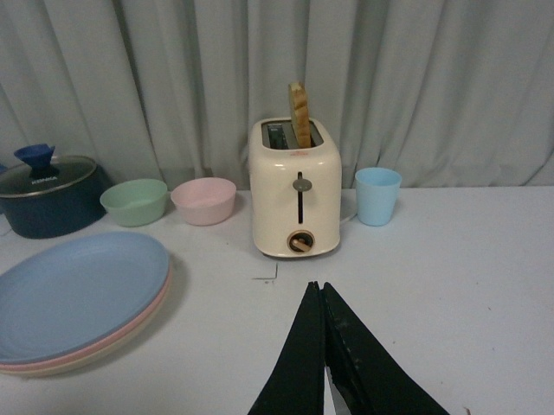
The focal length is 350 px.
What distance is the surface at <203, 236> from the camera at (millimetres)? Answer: The depth is 586 millimetres.
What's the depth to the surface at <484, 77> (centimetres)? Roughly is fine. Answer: It's about 57 centimetres away.
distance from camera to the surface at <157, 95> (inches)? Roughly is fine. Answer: I'd say 24 inches.
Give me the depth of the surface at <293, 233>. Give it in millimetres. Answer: The camera is 481 millimetres from the surface at <293, 233>.
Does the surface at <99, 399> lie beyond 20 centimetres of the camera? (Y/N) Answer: Y
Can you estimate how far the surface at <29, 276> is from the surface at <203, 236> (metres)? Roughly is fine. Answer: It's about 0.25 metres.
